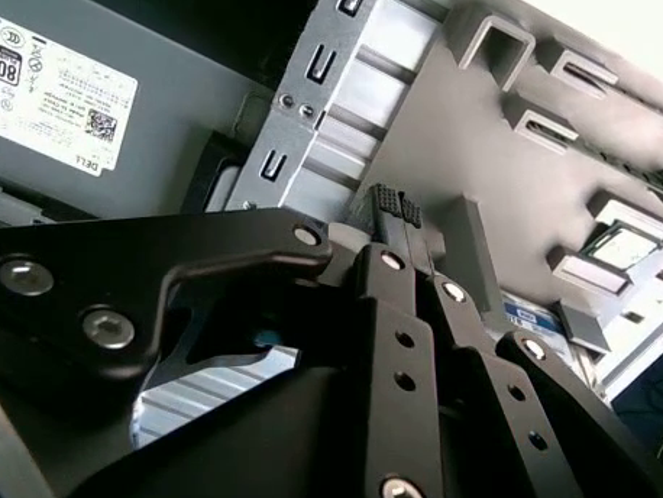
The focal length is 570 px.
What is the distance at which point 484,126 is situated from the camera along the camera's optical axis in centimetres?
35.1

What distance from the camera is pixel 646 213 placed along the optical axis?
36.5 cm

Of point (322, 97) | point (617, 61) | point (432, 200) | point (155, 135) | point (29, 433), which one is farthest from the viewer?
point (432, 200)

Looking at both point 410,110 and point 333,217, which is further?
point 333,217

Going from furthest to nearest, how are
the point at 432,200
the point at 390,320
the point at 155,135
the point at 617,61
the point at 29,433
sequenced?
the point at 432,200 > the point at 617,61 > the point at 155,135 > the point at 390,320 > the point at 29,433

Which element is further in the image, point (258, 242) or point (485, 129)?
point (485, 129)

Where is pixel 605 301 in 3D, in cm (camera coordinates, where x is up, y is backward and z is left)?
(-3.9, -41.4, -20.3)

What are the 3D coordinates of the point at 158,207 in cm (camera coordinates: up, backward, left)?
(1.6, -22.3, 6.6)

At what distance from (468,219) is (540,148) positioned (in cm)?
6.4

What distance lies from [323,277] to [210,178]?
0.326ft

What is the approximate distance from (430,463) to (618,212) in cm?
34.1

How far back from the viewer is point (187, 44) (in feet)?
0.63

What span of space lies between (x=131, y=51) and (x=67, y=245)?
130 mm

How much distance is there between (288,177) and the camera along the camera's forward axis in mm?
195

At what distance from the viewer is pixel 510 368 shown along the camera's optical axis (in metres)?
0.10

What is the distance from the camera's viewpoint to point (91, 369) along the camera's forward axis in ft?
0.22

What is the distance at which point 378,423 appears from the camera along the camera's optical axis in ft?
0.24

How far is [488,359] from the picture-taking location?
0.330 ft

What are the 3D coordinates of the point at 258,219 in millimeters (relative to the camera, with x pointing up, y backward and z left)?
(6, -112, 14)

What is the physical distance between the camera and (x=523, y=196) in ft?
1.22

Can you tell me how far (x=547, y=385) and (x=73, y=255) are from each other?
0.287 ft

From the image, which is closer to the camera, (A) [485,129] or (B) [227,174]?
(B) [227,174]

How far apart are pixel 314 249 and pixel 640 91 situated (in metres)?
0.30
